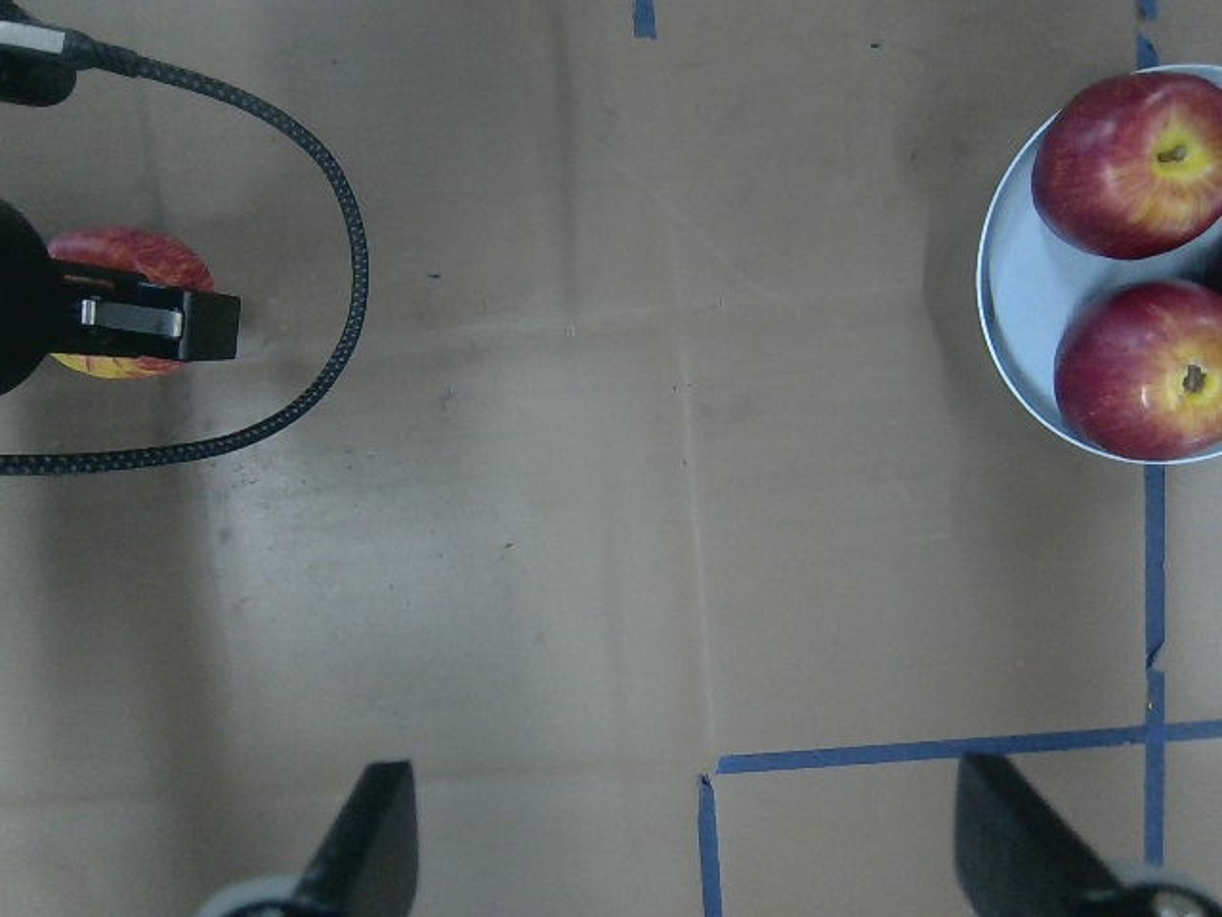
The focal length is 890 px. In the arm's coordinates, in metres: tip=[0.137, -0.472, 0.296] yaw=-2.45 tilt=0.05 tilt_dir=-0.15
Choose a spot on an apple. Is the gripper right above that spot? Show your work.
Apple: pixel (1127, 176)
Going straight down, the gripper lands at: (661, 532)
Offset right in the image ≈ 0.191 m
Offset up in the image ≈ 0.156 m
Image right, in the arm's axes = (cos(yaw), sin(yaw)) = (cos(-2.45), sin(-2.45)) = (-0.770, -0.638)
Image up, in the arm's axes = (-sin(yaw), cos(yaw)) = (0.638, -0.770)
Move = offset right · image right + offset up · image up = 0.191 · (-0.770, -0.638) + 0.156 · (0.638, -0.770) = (-0.048, -0.242) m
New position = tip + move = (0.137, -0.472) + (-0.048, -0.242) = (0.089, -0.714) m
Length of the move = √((-0.048)² + (-0.242)²) = 0.247 m
Lined up (within 0.02 m)? 0.247 ≥ 0.02, so no
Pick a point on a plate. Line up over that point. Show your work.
Plate: pixel (1037, 281)
Going straight down, the gripper lands at: (661, 532)
Offset right in the image ≈ 0.184 m
Offset up in the image ≈ 0.122 m
Image right, in the arm's axes = (cos(yaw), sin(yaw)) = (cos(-2.45), sin(-2.45)) = (-0.770, -0.638)
Image up, in the arm's axes = (-sin(yaw), cos(yaw)) = (0.638, -0.770)
Move = offset right · image right + offset up · image up = 0.184 · (-0.770, -0.638) + 0.122 · (0.638, -0.770) = (-0.064, -0.211) m
New position = tip + move = (0.137, -0.472) + (-0.064, -0.211) = (0.073, -0.683) m
Length of the move = √((-0.064)² + (-0.211)²) = 0.220 m
Lined up already (within 0.02 m)? 0.220 ≥ 0.02, so no
